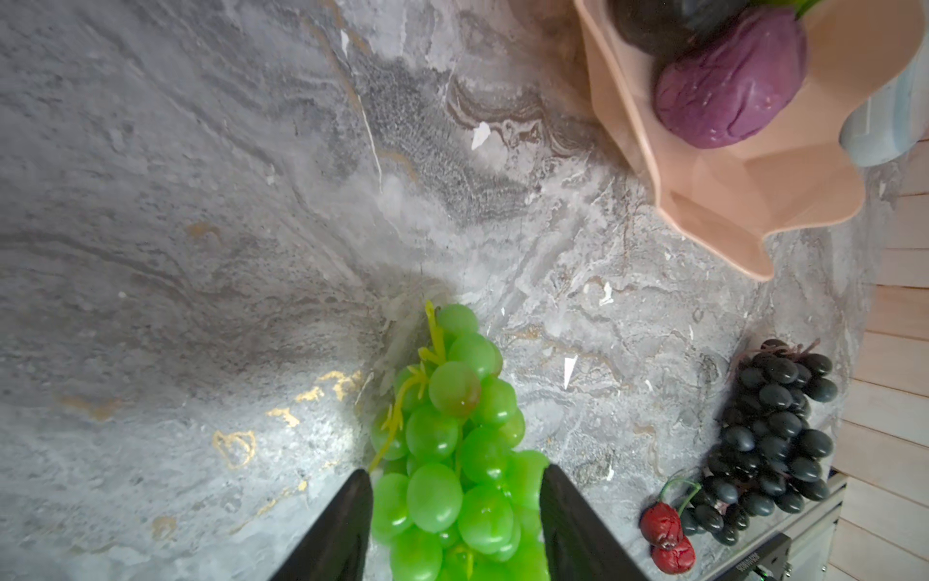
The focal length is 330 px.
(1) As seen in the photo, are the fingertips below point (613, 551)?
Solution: No.
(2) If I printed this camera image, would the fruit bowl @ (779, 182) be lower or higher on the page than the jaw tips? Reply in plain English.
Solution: In the camera image, the fruit bowl @ (779, 182) appears higher than the jaw tips.
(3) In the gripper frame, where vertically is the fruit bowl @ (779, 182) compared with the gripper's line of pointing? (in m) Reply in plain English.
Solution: Approximately 0.059 m up.
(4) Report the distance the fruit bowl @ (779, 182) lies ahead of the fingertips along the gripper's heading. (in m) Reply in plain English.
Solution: 0.128 m or so.
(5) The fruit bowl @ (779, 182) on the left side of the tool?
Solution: No
